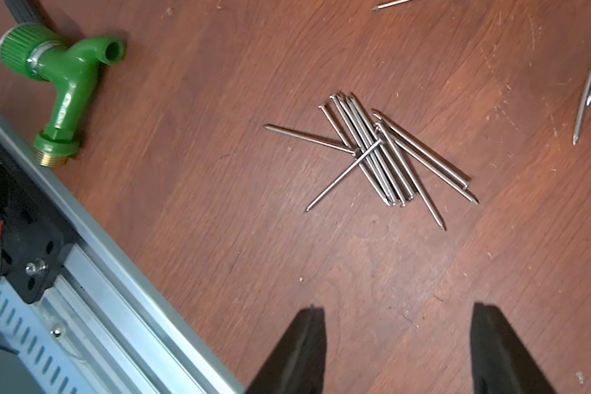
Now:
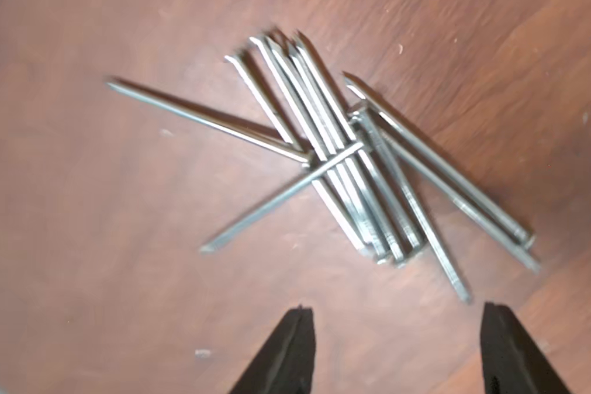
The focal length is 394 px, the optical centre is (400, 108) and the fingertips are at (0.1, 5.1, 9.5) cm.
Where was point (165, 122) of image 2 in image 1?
[289, 143]
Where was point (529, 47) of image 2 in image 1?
[456, 86]
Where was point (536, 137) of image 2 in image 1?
[465, 130]
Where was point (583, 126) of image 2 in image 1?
[487, 122]
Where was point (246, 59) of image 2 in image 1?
[327, 106]
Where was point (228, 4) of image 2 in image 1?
[320, 83]
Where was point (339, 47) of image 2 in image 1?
[369, 97]
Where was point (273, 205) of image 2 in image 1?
[339, 181]
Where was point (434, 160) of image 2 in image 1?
[416, 147]
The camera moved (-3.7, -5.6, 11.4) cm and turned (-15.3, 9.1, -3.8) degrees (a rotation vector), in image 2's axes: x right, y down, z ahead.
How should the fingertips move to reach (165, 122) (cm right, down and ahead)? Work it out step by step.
Same point in image 1: (289, 143)
Lens distortion: small
With the camera's turn undone = (289, 143) rotated by (15.3, -9.1, 3.8) degrees = (216, 25)
Parallax in y = 25 - 122 = -97 px
Pixels from centre = 25 - 108 = -83 px
Depth = (focal length * move down - pixels from centre * move ahead) / parallax = (394 * (-5.6) - (-83) * 11.4) / (-97) = (-2206.4 - (-946.2)) / (-97) = -1260.2 / (-97) = 13.0 cm
Right of the camera = (x - centre x) * depth / focal length = (165 - 400) * 13.0 / 394 = -7.8 cm
Down from the camera = (y - centre y) * depth / focal length = (122 - 108) * 13.0 / 394 = 0.5 cm
Offset = (right, down, depth) - fingertips = (-7.8, 0.5, 13.0) - (0.1, 5.1, 9.5) = (-7.9, -4.6, 3.5) cm
Between the fingers? no
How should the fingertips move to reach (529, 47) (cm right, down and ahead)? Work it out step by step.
Same point in image 1: (456, 86)
Lens distortion: small
With the camera's turn undone = (456, 86) rotated by (15.3, -9.1, 3.8) degrees = (399, -21)
Parallax in x = 399 - 529 = -130 px
Pixels from centre = 399 - 400 = -1 px
Depth = (focal length * move right - pixels from centre * move ahead) / parallax = (394 * (-3.7) - (-1) * 11.4) / (-130) = (-1457.8 - (-11.4)) / (-130) = -1446.4 / (-130) = 11.1 cm
Right of the camera = (x - centre x) * depth / focal length = (529 - 400) * 11.1 / 394 = 3.6 cm
Down from the camera = (y - centre y) * depth / focal length = (47 - 108) * 11.1 / 394 = -1.7 cm
Offset = (right, down, depth) - fingertips = (3.6, -1.7, 11.1) - (0.1, 5.1, 9.5) = (3.5, -6.8, 1.6) cm
Between the fingers? no
